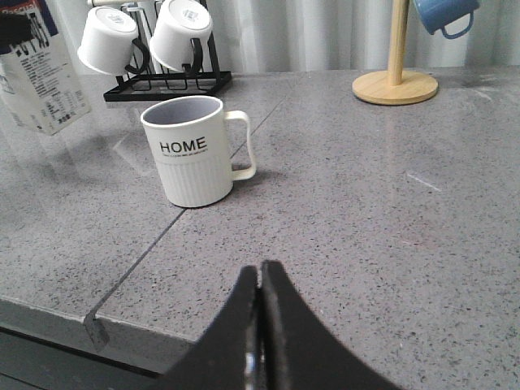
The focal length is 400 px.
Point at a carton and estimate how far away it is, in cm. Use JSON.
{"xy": [44, 99], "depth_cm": 49.8}
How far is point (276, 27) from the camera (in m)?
0.777
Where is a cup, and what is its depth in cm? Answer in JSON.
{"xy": [184, 129], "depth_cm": 37.2}
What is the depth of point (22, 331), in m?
0.350
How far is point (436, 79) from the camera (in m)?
0.663
